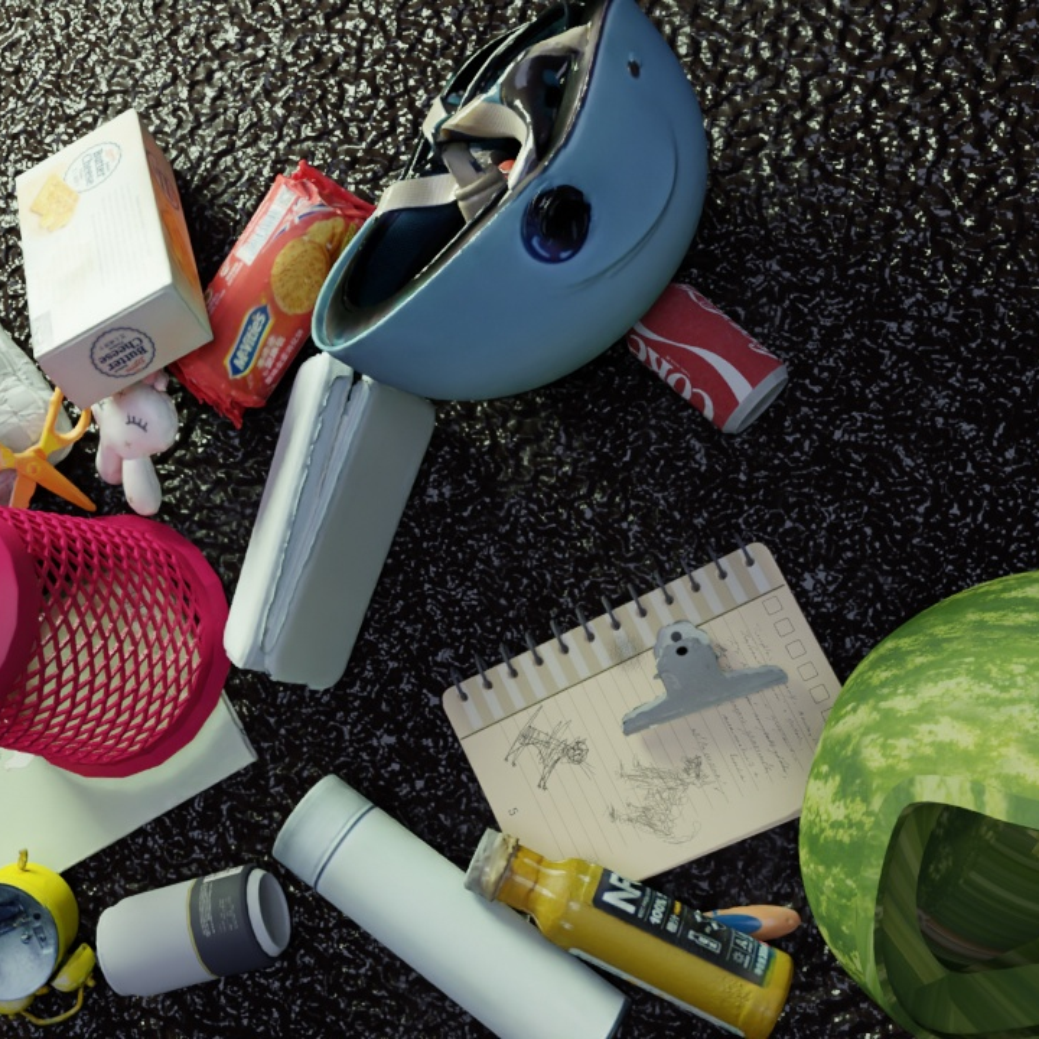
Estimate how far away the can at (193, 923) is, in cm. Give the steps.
Edges: (97, 960), (288, 907)
True size: about 12.9 cm
Apparent size = sqrt((288 - 97)^2 + (960 - 907)^2) = 198 px
Focal length: about 1320 px
Distance from the camera = focal length * true size / apparent size = 1320 * 12.9 / 198 = 86.0 cm
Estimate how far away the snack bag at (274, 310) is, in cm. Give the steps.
Edges: (340, 185), (202, 402)
True size: about 17.4 cm
Apparent size = sqrt((340 - 202)^2 + (402 - 185)^2) = 257 px
Distance from the camera = focal length * true size / apparent size = 1320 * 17.4 / 257 = 89.4 cm
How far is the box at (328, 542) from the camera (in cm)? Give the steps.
Edges: (373, 382), (264, 674)
True size: about 20.0 cm
Apparent size = sqrt((373 - 264)^2 + (674 - 382)^2) = 312 px
Distance from the camera = focal length * true size / apparent size = 1320 * 20.0 / 312 = 84.6 cm
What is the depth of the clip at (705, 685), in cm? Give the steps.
Edges: (622, 729), (787, 674)
True size: about 10.3 cm
Apparent size = sqrt((787 - 622)^2 + (729 - 674)^2) = 174 px
Distance from the camera = focal length * true size / apparent size = 1320 * 10.3 / 174 = 78.1 cm
